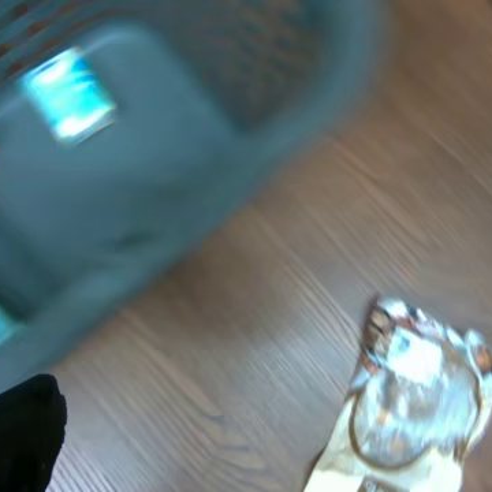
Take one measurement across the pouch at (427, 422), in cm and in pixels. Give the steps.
Physical size ≈ 14.5 cm
Endpoints: (349, 394), (477, 441)
Size in pixels = √((477 - 349)² + (441 - 394)²) = 136 px
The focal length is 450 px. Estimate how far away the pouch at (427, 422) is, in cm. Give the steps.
Depth = focal length · physical size / size in pixels = 450 · 14.5 / 136 = 48.0 cm
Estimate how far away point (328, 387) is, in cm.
45.3
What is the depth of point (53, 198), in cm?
41.7
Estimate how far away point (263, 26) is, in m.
0.467
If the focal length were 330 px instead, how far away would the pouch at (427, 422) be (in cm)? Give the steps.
Depth = focal length · physical size / size in pixels = 330 · 14.5 / 136 = 35.2 cm
